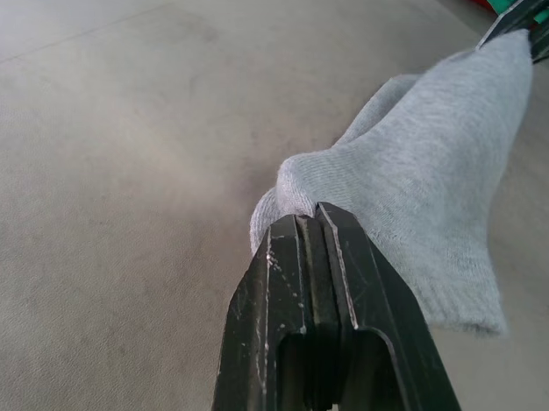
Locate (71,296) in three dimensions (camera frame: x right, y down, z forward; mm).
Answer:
(-65, 29, 109)

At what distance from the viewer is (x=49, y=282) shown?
11.0cm

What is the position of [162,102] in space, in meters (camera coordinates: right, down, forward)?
(-0.053, -0.049, 0.164)

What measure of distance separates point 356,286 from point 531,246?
0.159 m

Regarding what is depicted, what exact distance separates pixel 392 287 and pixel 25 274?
11.2 cm

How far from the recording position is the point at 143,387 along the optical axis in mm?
101

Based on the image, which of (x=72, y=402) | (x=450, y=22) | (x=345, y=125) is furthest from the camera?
(x=450, y=22)

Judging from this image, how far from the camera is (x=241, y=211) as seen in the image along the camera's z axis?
0.459ft

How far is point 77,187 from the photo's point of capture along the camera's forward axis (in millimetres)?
130

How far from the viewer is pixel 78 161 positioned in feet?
0.447

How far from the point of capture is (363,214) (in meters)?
0.111

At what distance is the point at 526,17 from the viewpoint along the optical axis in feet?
0.540

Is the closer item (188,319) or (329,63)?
(188,319)

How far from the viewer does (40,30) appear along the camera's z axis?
17.3cm

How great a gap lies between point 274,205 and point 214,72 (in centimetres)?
10.5

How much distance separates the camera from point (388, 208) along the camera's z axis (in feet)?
0.377

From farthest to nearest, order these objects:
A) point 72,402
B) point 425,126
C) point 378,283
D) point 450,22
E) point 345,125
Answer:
1. point 450,22
2. point 345,125
3. point 425,126
4. point 72,402
5. point 378,283

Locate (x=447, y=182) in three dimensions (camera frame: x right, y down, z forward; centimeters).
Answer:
(6.3, -0.8, 12.4)

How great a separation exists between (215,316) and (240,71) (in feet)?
0.439

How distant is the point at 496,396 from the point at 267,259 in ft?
0.368

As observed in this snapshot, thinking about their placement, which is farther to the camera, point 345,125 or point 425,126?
point 345,125

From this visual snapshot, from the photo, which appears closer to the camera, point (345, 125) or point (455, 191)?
point (455, 191)

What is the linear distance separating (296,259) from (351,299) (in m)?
0.013
